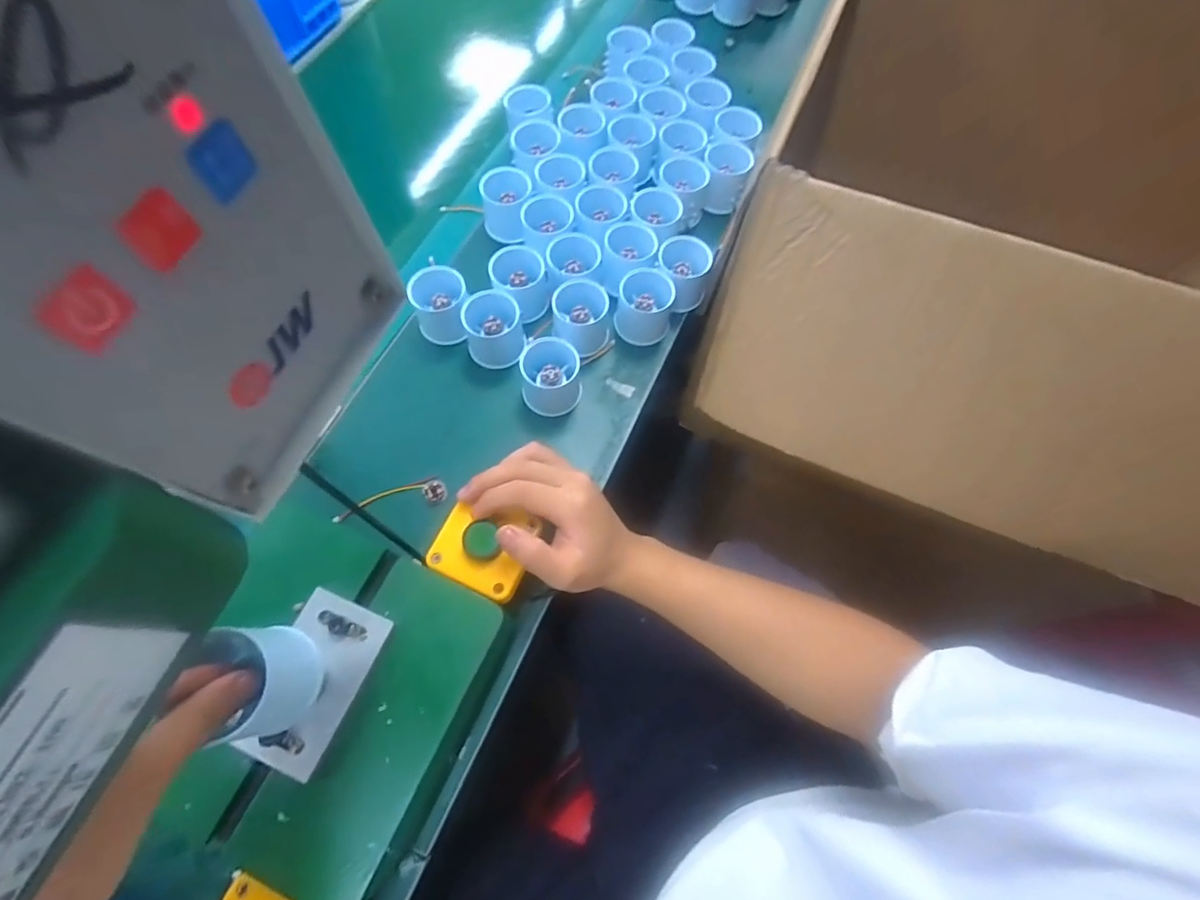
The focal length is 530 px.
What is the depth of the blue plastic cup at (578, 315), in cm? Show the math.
Endpoints: (582, 279), (583, 363)
Actual size ≈ 8.1 cm
Size in the image = √((583 - 582)² + (363 - 279)²) = 84 px
Distance = focal length × actual size / size in the image = 530 × 8.1 / 84 = 51.1 cm
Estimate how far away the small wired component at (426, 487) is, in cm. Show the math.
Endpoints: (332, 518), (447, 495)
Actual size ≈ 9.7 cm
Size in the image = √((447 - 332)² + (518 - 495)²) = 117 px
Distance = focal length × actual size / size in the image = 530 × 9.7 / 117 = 43.9 cm
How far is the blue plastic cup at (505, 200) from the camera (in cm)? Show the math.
Endpoints: (505, 166), (505, 244)
Actual size ≈ 8.2 cm
Size in the image = 244 - 166 = 78 px
Distance = focal length × actual size / size in the image = 530 × 8.2 / 78 = 55.7 cm
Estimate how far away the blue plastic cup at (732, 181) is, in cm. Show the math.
Endpoints: (727, 140), (727, 214)
Actual size ≈ 8.3 cm
Size in the image = 214 - 140 = 74 px
Distance = focal length × actual size / size in the image = 530 × 8.3 / 74 = 59.4 cm
